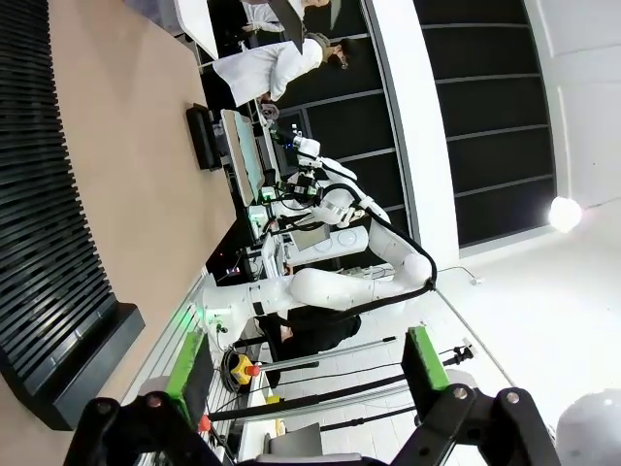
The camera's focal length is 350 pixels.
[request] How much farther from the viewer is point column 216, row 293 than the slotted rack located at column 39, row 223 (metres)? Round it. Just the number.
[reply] 0.8
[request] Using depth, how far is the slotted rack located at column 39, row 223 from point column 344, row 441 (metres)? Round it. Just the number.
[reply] 3.2
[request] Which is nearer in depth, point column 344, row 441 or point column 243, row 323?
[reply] point column 243, row 323
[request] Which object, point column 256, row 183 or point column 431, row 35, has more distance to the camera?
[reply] point column 431, row 35
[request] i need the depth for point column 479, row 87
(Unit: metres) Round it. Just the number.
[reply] 4.6
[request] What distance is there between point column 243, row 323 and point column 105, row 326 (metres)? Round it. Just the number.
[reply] 0.8
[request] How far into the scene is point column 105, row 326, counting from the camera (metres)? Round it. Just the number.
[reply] 0.3
